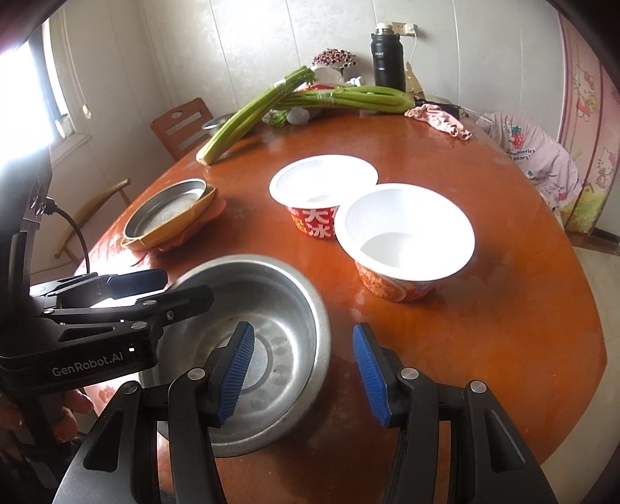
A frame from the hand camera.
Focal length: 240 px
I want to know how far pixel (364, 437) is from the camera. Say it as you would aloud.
twelve centimetres

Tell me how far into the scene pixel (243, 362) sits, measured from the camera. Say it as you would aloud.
ten centimetres

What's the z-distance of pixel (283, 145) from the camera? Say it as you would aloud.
forty-six centimetres

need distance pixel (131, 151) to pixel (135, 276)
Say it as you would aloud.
one hundred twenty-eight centimetres

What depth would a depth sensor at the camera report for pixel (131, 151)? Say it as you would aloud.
ninety-three centimetres

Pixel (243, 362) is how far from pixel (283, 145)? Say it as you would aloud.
forty-six centimetres

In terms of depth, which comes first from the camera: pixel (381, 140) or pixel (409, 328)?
pixel (409, 328)

